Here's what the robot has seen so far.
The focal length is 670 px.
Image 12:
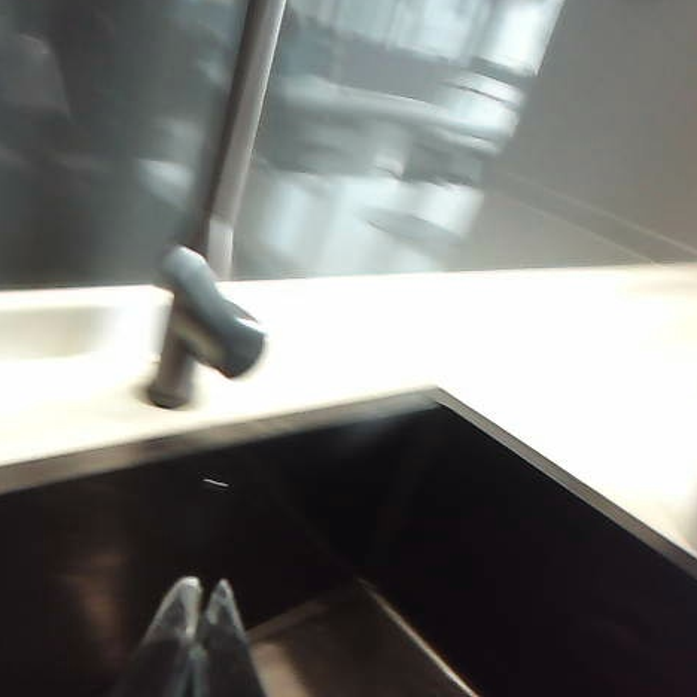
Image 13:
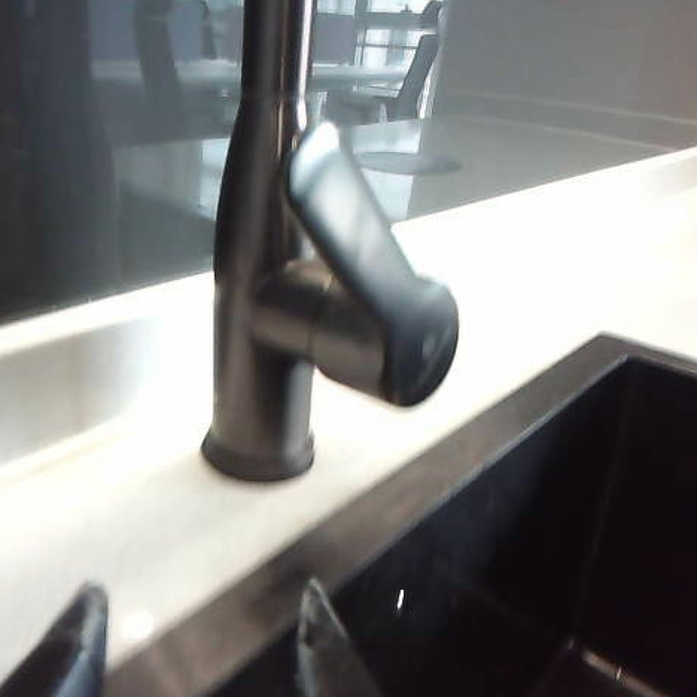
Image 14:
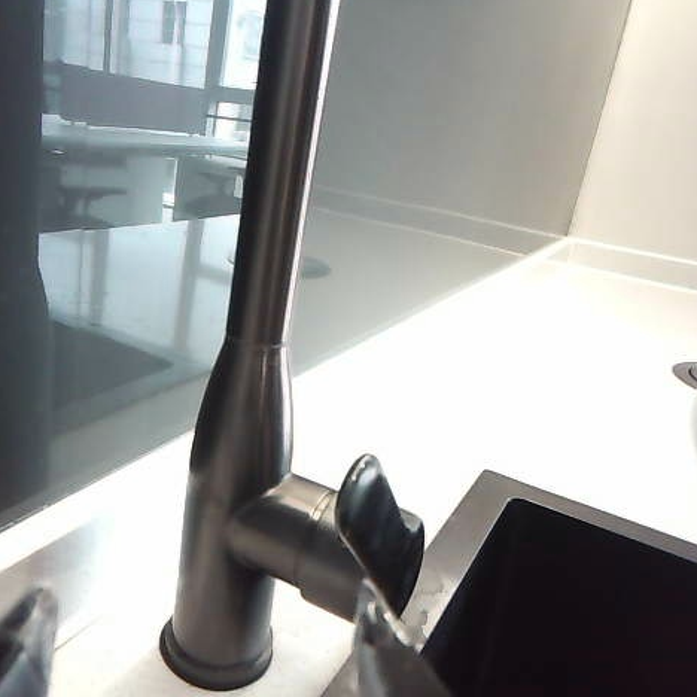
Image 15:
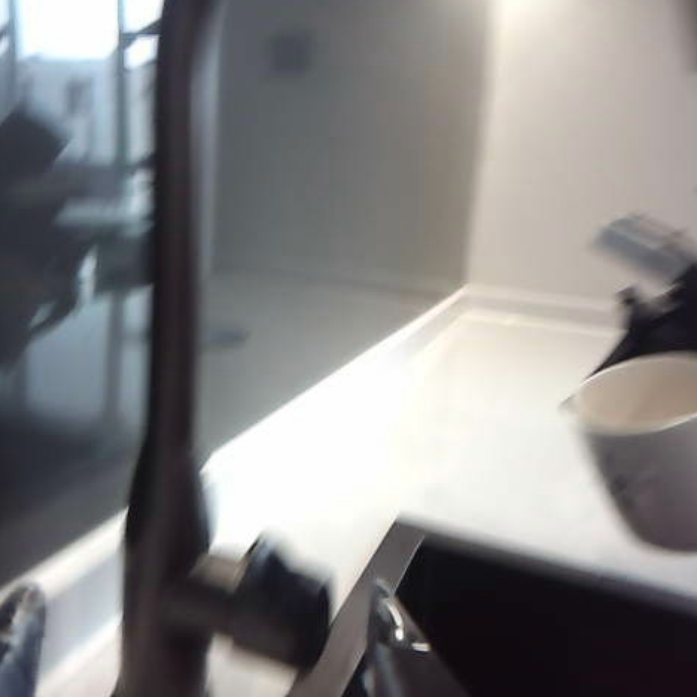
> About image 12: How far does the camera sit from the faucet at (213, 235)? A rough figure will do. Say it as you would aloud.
forty-five centimetres
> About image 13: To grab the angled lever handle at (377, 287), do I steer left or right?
right
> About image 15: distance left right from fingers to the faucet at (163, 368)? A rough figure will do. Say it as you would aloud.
four centimetres left
